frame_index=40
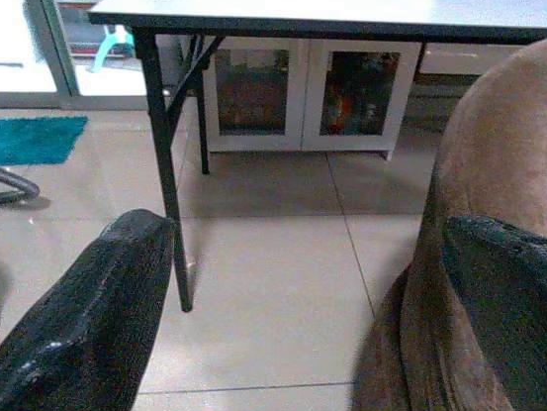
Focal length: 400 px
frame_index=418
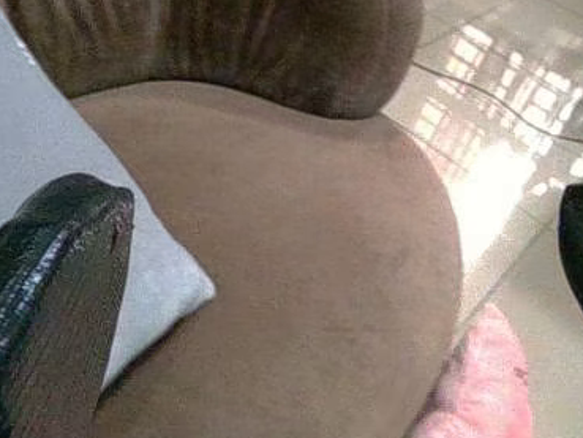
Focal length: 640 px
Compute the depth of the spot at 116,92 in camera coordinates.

28.7 in, roughly.

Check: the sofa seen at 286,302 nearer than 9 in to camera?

no

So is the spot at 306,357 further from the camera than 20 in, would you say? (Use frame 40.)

yes

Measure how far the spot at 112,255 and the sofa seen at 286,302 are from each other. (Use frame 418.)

It comes to 17.9 in.

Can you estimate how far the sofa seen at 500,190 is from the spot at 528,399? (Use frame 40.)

Best guess: 12.6 in.

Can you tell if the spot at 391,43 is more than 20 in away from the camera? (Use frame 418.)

yes

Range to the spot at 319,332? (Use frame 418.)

It's roughly 21.2 in from the lens.

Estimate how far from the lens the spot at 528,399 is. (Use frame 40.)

The depth is 2.9 in.

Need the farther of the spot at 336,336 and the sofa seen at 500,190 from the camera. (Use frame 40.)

The spot at 336,336, by depth.

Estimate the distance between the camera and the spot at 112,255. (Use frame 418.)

Roughly 3.8 in.

